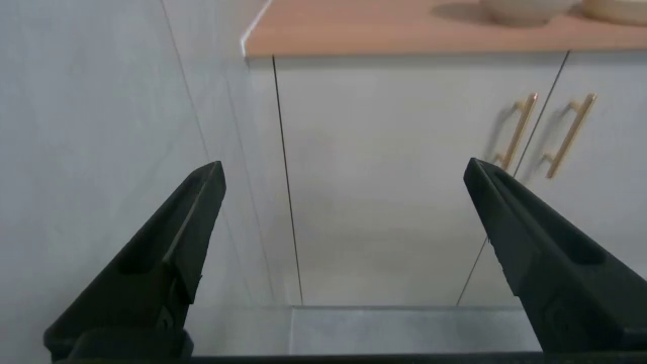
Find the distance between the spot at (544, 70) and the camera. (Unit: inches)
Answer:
About 15.7 in from the camera.
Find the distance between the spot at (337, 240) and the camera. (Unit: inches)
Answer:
About 23.4 in from the camera.
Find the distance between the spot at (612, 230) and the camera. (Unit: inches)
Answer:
About 22.6 in from the camera.
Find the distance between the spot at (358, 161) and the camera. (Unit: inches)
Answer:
About 19.1 in from the camera.
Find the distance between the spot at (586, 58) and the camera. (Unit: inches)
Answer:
About 15.3 in from the camera.
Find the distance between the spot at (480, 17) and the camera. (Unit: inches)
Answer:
About 17.4 in from the camera.
